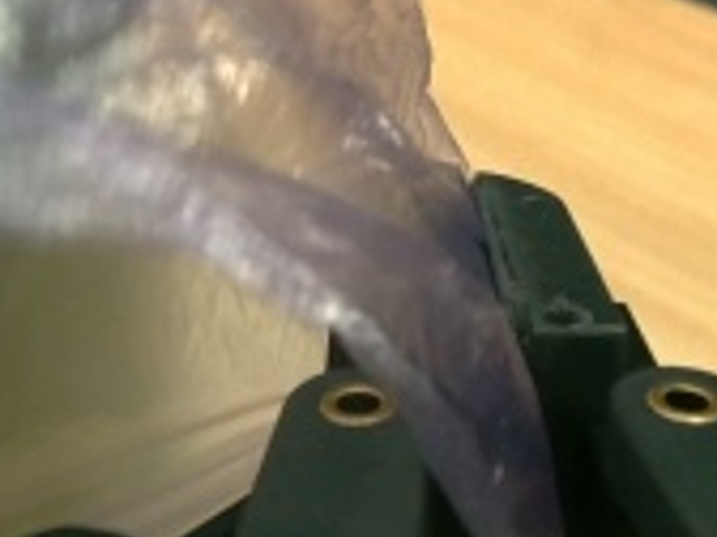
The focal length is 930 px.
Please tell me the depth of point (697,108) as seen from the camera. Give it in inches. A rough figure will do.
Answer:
The camera is 13 inches from point (697,108).
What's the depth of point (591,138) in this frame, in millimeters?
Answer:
It's roughly 323 millimeters from the lens.
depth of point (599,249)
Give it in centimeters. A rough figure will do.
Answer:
I'd estimate 29 centimeters.
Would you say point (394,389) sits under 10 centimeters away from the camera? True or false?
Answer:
true
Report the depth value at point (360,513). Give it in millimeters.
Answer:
The depth is 62 millimeters.
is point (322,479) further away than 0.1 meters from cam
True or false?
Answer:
false
